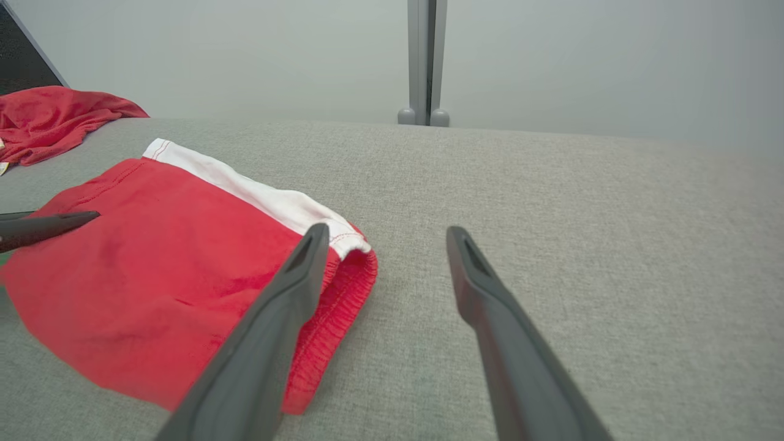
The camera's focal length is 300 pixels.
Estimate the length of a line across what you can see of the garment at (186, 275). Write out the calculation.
True size ≈ 17.6 cm
Endpoints: (138, 397), (229, 167)
Size in pixels = √((229 − 138)² + (397 − 167)²) = 247 px
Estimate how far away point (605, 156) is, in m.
0.30
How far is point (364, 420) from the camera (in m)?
0.15
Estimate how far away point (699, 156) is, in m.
0.29
